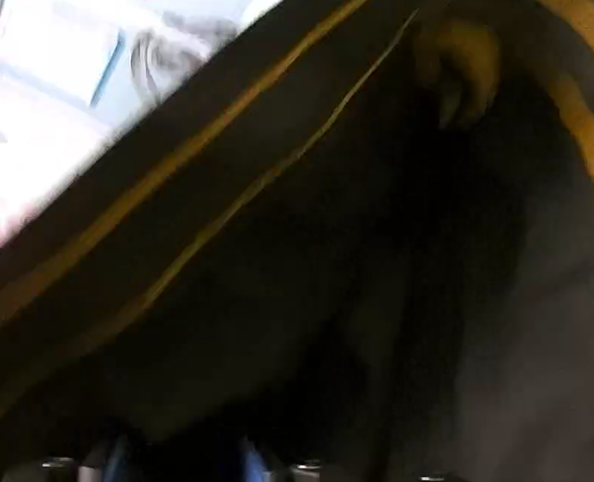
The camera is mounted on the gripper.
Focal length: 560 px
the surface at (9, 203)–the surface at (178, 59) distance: 94.1 centimeters
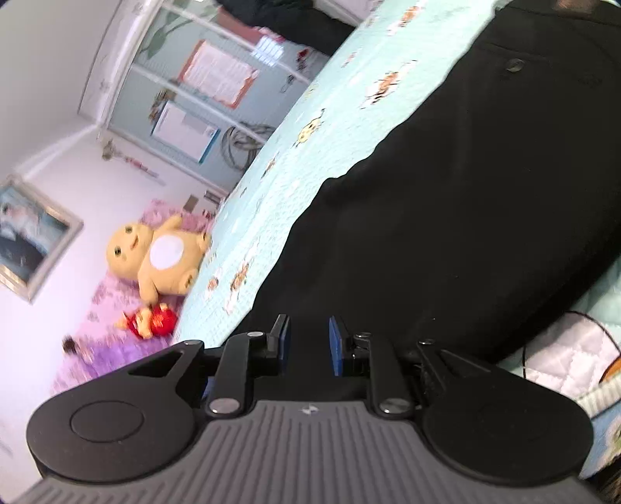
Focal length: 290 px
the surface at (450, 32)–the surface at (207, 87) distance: 228.0 centimeters
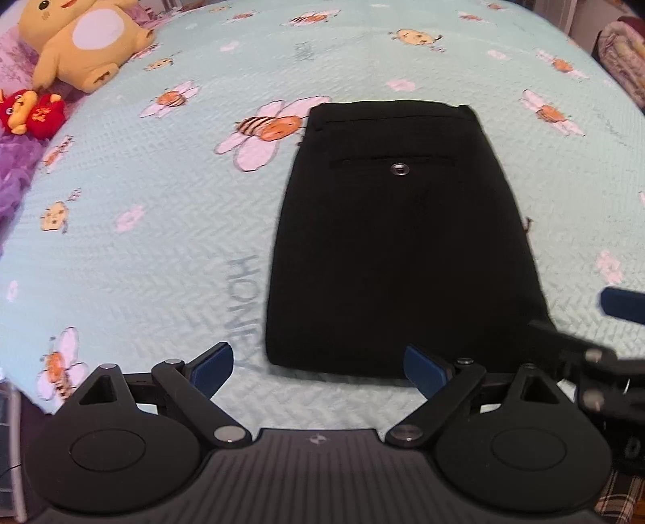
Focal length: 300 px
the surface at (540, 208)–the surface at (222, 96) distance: 56.8 centimeters
